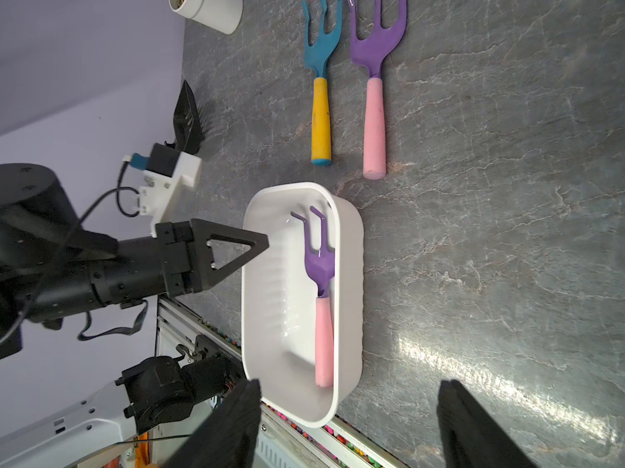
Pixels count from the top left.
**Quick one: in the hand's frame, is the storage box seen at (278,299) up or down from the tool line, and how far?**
Move the gripper 15.6cm down.

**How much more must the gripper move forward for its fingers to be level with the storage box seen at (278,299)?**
Still 25.2cm.

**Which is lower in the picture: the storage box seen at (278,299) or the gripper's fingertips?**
The gripper's fingertips are lower in the picture.

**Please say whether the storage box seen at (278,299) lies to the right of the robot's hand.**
no

